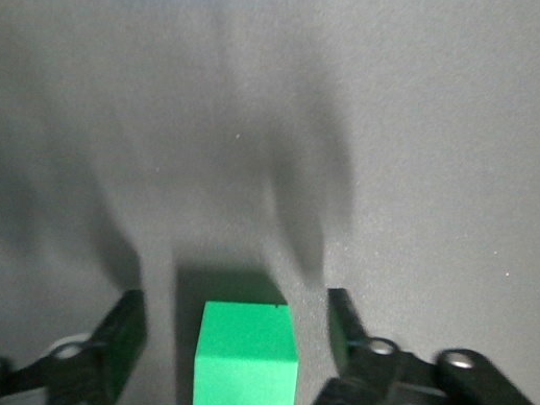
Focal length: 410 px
<question>does the green cube @ column 246, row 361 fall within 2 centimeters of gripper tips
Write 1 for yes and 0 for no.</question>
<answer>0</answer>
